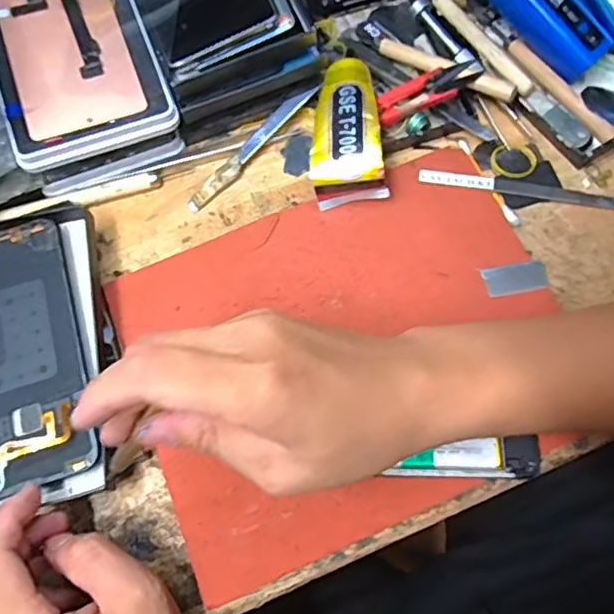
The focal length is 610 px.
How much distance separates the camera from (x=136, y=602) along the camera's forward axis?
0.288 m

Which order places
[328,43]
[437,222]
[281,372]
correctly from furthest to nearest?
1. [328,43]
2. [437,222]
3. [281,372]

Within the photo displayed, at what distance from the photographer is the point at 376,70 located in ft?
1.381

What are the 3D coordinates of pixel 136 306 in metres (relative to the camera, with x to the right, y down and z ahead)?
(-0.106, 0.000, 0.383)

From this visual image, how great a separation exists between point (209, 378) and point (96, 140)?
0.711ft

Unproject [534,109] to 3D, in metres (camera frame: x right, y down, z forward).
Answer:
(0.153, -0.133, 0.402)

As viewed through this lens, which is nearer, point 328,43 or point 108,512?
point 108,512

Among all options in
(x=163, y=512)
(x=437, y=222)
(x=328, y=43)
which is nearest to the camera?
(x=163, y=512)

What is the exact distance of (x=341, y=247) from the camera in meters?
0.387

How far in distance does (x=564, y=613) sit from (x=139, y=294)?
366mm

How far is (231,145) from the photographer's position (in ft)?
1.376

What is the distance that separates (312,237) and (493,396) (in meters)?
0.172

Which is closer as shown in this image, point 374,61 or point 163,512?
point 163,512

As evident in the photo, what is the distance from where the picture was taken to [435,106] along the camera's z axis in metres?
0.413

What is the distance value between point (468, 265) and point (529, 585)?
0.833ft

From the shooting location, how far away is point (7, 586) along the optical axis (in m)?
0.272

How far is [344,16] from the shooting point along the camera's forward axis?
44.8 cm

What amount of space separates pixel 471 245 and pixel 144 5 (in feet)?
0.853

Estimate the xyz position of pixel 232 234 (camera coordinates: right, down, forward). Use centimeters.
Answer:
(-4.9, -4.8, 40.2)

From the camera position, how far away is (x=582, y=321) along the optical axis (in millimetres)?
291

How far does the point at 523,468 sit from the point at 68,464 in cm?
24.7

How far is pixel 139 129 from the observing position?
379mm

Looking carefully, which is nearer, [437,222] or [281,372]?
[281,372]
